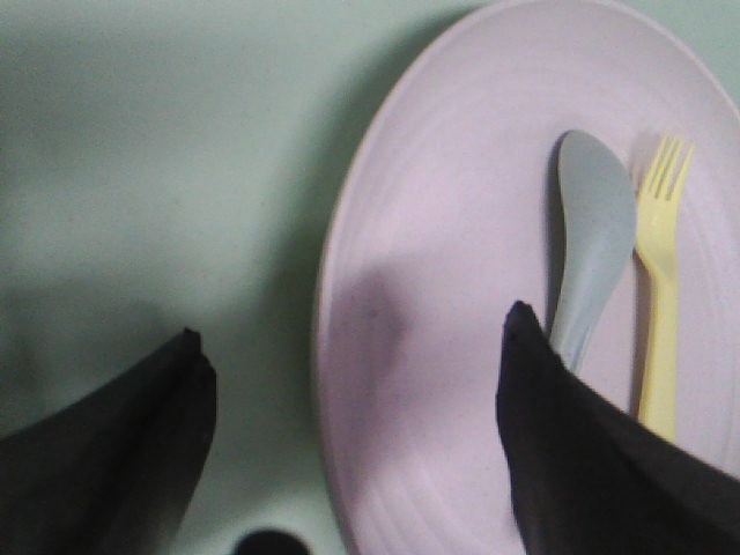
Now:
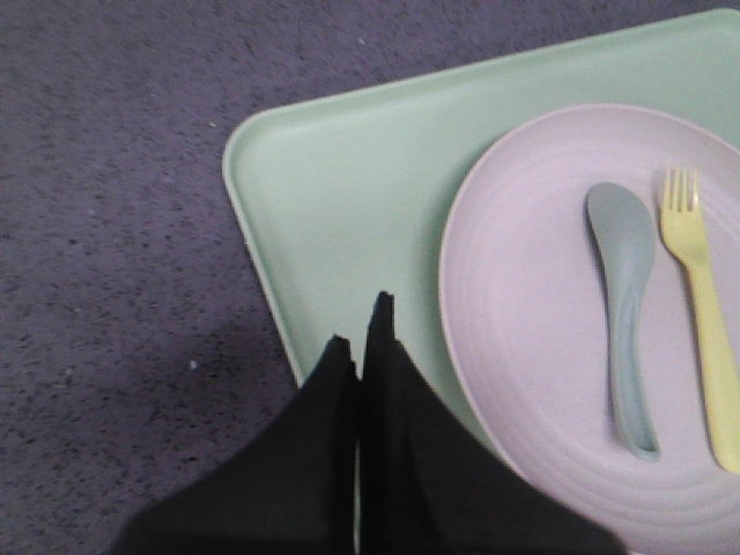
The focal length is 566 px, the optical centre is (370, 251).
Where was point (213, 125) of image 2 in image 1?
out of view
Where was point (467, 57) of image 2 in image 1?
out of view
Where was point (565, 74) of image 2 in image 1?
out of view
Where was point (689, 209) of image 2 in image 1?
[668, 198]
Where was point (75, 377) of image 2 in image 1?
out of view
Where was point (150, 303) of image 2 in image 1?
out of view
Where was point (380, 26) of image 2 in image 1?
out of view
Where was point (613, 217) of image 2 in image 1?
[591, 190]
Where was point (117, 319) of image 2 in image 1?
out of view
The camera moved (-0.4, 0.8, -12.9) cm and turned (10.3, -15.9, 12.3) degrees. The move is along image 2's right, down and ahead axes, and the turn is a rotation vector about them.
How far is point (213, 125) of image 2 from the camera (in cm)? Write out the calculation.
Same point in image 1: out of view, so can't triangulate
Depth ≈ 29.3 cm
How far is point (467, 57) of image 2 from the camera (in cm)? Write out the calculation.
Same point in image 1: out of view, so can't triangulate
Depth ≈ 33.8 cm
